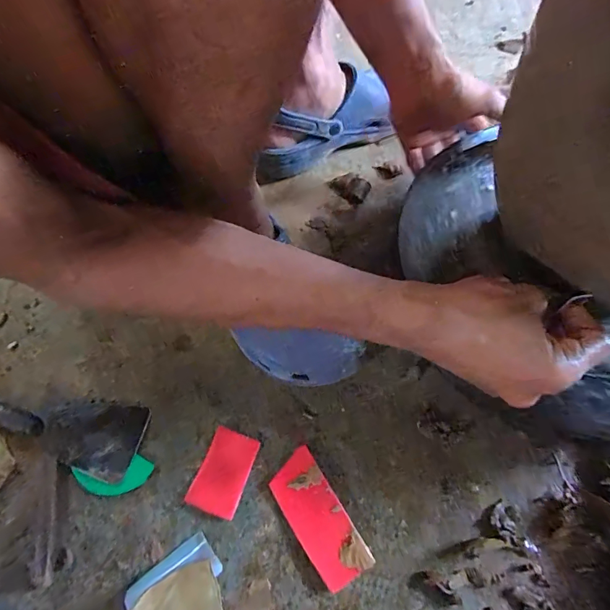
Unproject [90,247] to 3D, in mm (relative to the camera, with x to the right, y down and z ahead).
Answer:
(-132, -35, 252)

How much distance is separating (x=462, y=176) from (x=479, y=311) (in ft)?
0.73

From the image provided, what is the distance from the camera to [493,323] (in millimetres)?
257

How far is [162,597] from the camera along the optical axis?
0.33 meters

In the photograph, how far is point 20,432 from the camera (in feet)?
1.30

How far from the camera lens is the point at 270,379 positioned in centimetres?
42.6

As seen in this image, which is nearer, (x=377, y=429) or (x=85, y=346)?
(x=377, y=429)

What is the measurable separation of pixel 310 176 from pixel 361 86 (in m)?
0.12

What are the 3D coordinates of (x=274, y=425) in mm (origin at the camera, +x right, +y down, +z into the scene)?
(-30, 120, 407)

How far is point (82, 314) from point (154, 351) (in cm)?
9.8

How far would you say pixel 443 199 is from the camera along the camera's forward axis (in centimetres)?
41.3

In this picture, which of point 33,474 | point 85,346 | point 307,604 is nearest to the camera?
point 307,604

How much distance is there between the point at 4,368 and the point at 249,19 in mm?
446

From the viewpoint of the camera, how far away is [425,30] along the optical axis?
0.38 m

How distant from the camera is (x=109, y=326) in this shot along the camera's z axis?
45.8 cm

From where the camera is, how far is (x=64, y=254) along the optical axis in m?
0.24

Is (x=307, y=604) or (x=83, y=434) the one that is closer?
(x=307, y=604)

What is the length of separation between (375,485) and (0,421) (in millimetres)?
364

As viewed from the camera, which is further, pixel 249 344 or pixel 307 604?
pixel 249 344

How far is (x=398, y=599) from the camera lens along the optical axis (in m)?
0.34

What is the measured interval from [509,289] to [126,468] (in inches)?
14.32

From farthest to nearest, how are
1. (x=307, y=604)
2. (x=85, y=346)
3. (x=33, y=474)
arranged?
(x=85, y=346), (x=33, y=474), (x=307, y=604)

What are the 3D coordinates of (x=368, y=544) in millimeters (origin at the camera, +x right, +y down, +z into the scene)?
(55, 208, 356)
